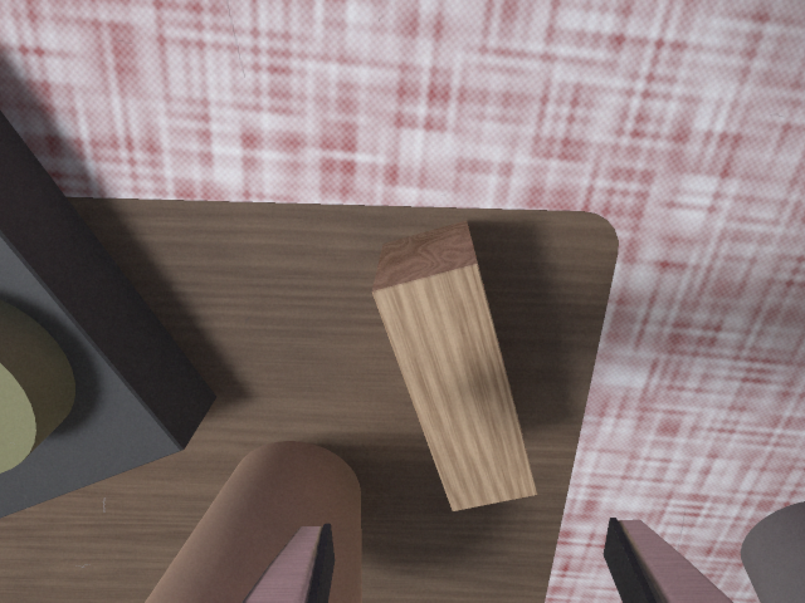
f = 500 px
The gripper's remaining advance to be level with the cup located at column 266, row 523 is 5.3 cm.
The alignment correction needed for the spot at pixel column 337, row 96 in the gripper's frame is 3.5 cm left and 8.5 cm up.
To center on the cup located at column 266, row 523, the arm must translate left.
To line up on the box located at column 34, row 263, the camera view shows the gripper should go up.
With respect to the gripper tips, the lateral displacement of the box located at column 34, row 263 is 12.6 cm left.
